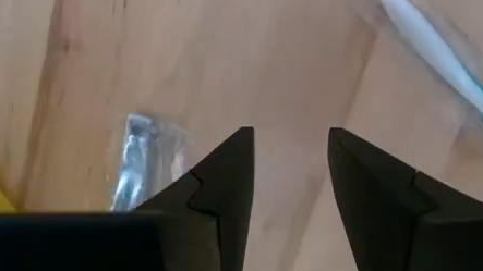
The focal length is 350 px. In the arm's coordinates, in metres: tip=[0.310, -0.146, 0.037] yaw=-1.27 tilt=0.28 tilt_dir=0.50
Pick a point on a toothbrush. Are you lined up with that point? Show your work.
Toothbrush: pixel (460, 82)
Going straight down, the gripper lands at: (291, 121)
Error right in the image ~ 0.067 m
Error up in the image ~ 0.017 m
Image right, in the arm's axes = (cos(yaw), sin(yaw)) = (cos(-1.27), sin(-1.27)) = (0.296, -0.955)
Image up, in the arm's axes = (-sin(yaw), cos(yaw)) = (0.955, 0.296)
Move = error right * image right + error up * image up = 0.067 * (0.296, -0.955) + 0.017 * (0.955, 0.296) = (0.036, -0.059) m
Target = tip + move = (0.310, -0.146) + (0.036, -0.059) = (0.346, -0.205) m
Length of the move = sqrt(0.036**2 + (-0.059)**2) = 0.069 m
Lined up (within 0.02 m)? 0.069 >= 0.02, so no
